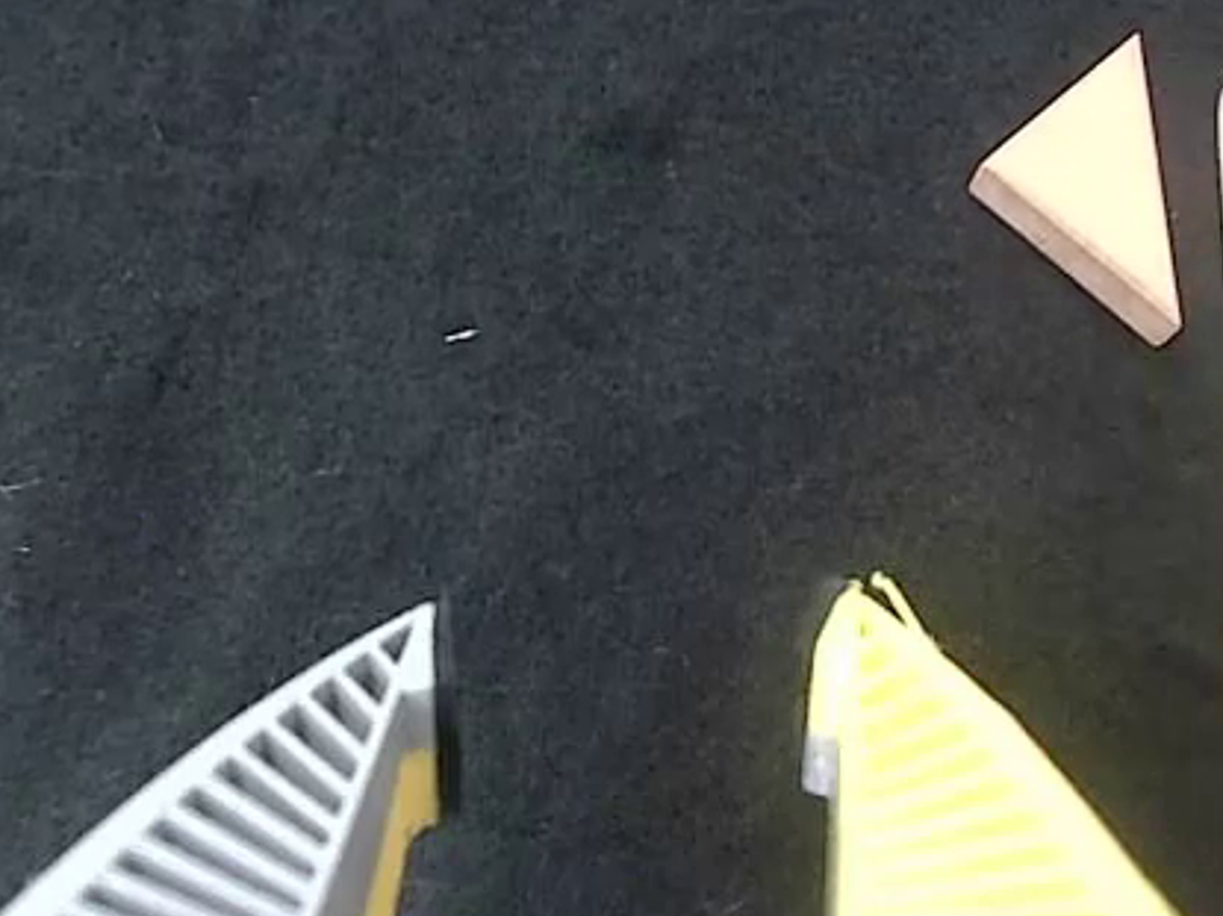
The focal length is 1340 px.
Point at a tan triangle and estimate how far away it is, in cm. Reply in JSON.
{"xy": [1074, 184], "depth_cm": 19.1}
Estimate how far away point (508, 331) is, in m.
0.189
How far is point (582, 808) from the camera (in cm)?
16.6
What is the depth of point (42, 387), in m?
0.187
